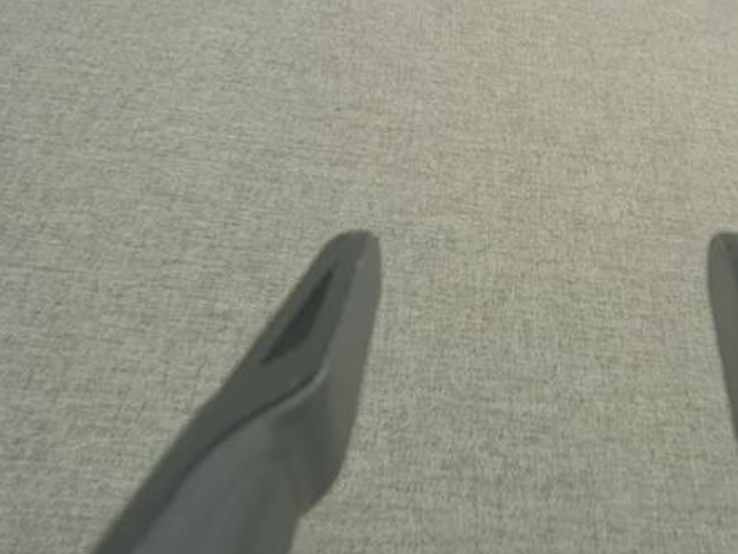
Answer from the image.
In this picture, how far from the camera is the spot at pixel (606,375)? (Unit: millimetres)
194 mm
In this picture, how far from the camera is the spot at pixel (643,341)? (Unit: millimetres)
201 mm
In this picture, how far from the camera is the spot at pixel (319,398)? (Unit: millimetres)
83 mm
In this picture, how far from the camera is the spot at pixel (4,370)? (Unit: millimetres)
189 mm
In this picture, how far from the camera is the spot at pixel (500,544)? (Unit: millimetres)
167 mm
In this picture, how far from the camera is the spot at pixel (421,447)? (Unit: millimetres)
181 mm
